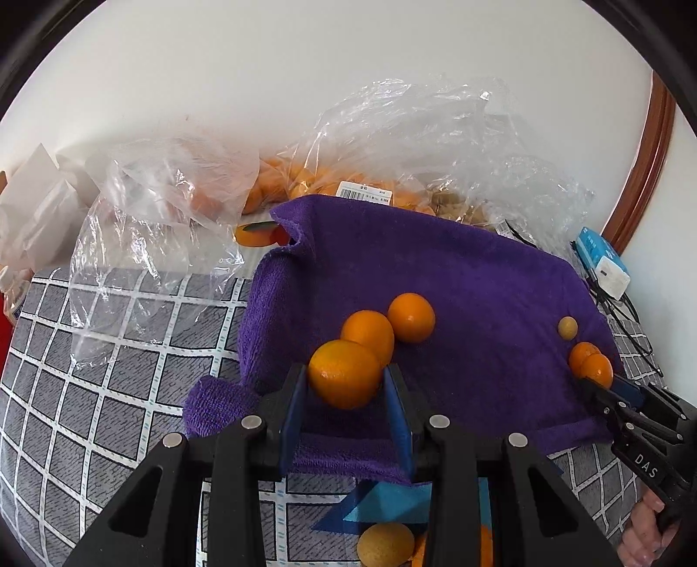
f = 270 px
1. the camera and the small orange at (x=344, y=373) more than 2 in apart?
Yep.
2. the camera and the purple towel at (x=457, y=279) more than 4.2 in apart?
Yep.
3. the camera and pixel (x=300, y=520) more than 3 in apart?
Yep.
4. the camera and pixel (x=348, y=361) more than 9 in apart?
Nope.
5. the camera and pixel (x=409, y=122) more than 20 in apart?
Nope.
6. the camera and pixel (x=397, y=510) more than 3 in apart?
Yep.
